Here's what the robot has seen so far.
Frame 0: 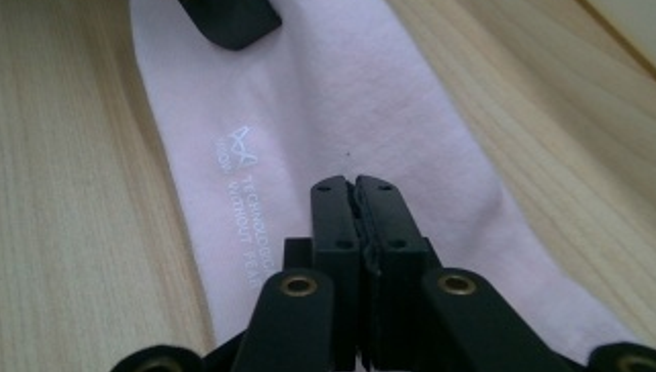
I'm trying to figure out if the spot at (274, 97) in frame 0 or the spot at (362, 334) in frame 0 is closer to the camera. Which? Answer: The spot at (362, 334) in frame 0 is the nearer one.
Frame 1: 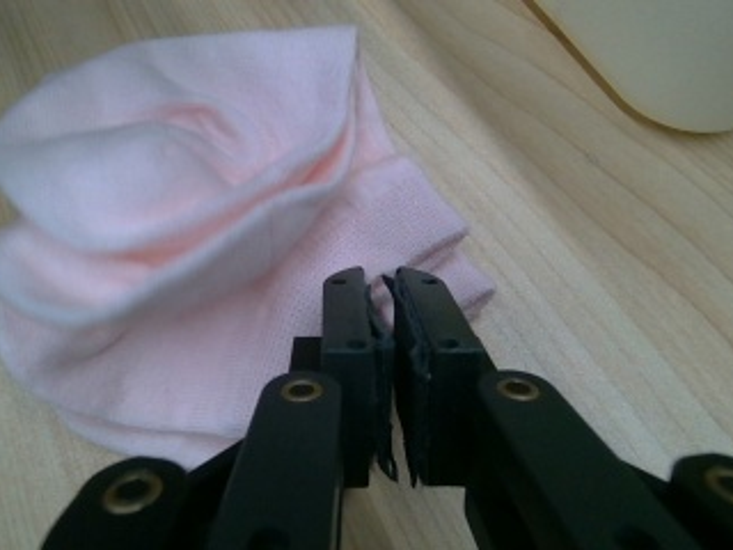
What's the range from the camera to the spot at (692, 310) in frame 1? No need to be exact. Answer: That's 5 in.
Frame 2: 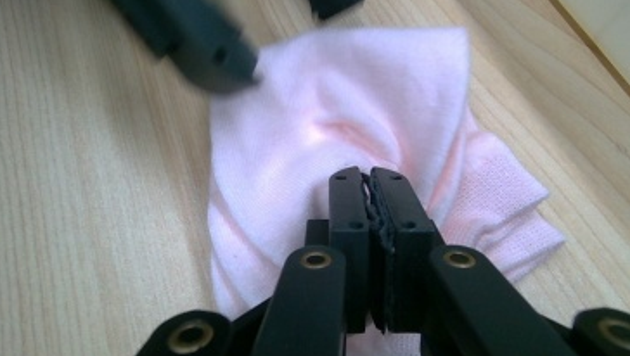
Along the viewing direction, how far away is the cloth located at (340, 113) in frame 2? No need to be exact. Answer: Looks like 4 in.
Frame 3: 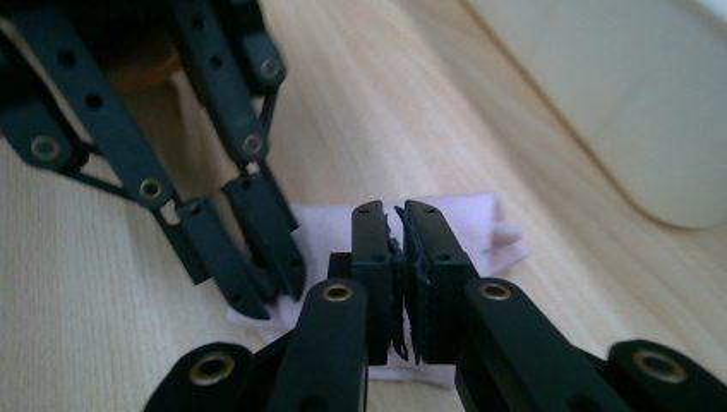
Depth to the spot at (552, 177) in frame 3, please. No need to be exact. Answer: The spot at (552, 177) in frame 3 sits about 7 in away.
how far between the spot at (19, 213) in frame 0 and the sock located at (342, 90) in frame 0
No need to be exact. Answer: About 4 in.
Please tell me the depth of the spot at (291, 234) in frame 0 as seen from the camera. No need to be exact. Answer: 4 in from the camera.
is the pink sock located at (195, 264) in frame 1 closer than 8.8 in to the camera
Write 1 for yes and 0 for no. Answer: 1
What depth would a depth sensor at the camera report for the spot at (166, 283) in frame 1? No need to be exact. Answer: Its depth is about 4 in.
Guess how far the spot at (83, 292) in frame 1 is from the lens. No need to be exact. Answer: Depth: 3 in.
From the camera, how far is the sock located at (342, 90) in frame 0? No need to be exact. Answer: Approximately 4 in.
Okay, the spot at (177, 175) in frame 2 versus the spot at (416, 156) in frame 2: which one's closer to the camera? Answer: The spot at (416, 156) in frame 2 is closer to the camera.
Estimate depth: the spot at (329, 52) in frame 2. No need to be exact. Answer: I'd say 4 in.
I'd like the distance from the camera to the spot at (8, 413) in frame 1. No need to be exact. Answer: Around 4 in.
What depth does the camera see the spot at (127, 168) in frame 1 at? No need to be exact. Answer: Depth: 4 in.
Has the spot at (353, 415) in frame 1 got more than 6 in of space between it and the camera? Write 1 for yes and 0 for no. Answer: 0
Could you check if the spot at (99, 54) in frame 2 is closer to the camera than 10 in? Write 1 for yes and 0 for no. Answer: 1
